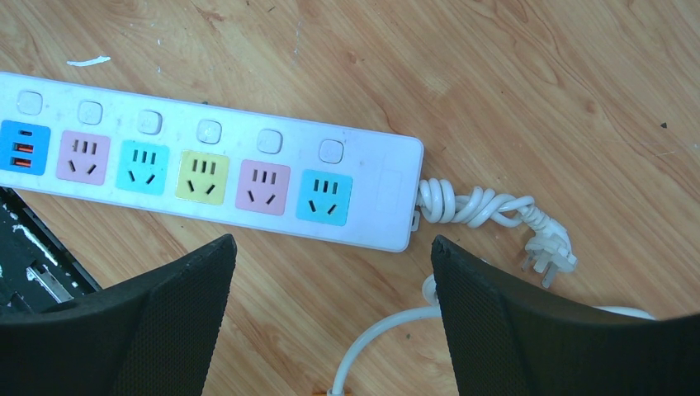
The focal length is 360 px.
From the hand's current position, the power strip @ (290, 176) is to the left.
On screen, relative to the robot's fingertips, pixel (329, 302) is lower.
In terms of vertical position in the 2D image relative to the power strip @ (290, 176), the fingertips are further down.
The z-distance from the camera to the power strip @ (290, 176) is 0.24 m.
